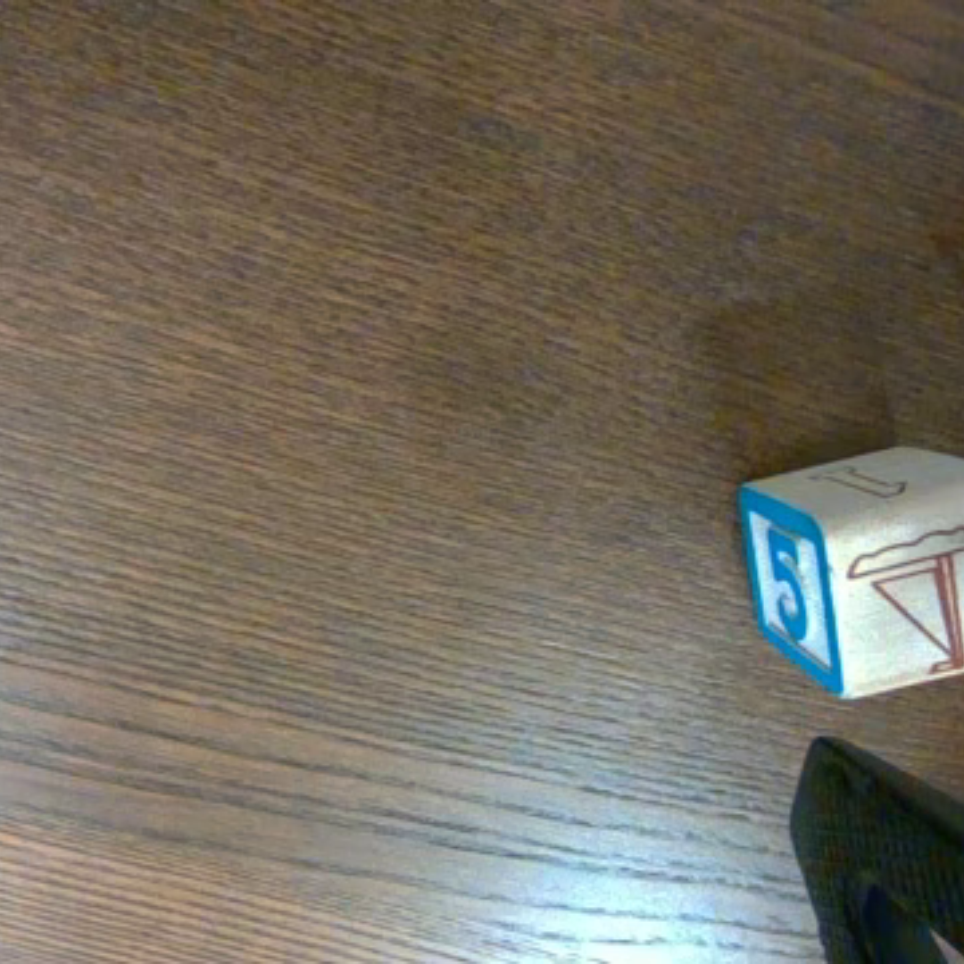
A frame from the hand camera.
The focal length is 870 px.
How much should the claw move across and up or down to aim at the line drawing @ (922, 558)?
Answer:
83 mm right and 5 mm up to line up with the line drawing @ (922, 558).
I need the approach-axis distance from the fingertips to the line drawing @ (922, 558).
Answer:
Roughly 40 mm ahead of the tips.
